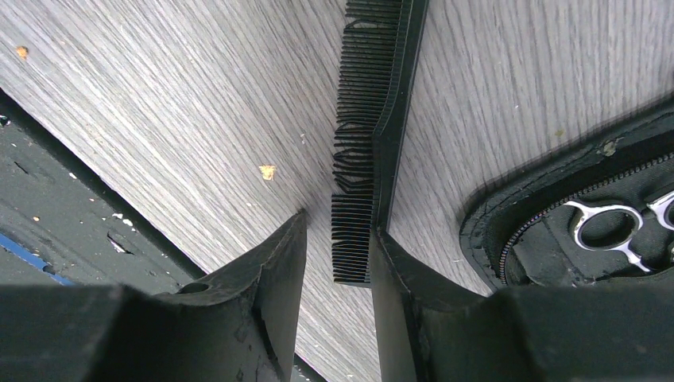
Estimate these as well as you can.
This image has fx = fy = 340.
- TCP lateral offset to the scissors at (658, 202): Right: 122 millimeters
